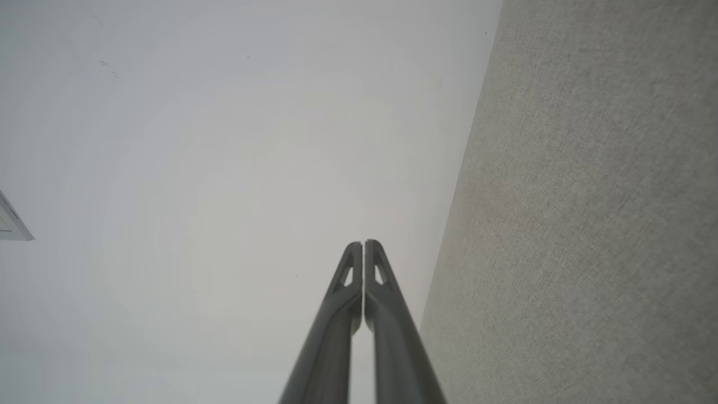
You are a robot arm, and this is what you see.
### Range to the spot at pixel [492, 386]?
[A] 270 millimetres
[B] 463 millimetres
A

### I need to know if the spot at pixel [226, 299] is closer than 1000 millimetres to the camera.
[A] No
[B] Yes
B

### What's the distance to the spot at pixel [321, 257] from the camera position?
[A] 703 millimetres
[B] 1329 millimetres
A

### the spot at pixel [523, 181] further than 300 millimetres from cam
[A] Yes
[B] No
B

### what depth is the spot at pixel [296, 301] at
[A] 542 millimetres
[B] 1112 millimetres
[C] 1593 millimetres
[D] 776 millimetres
D

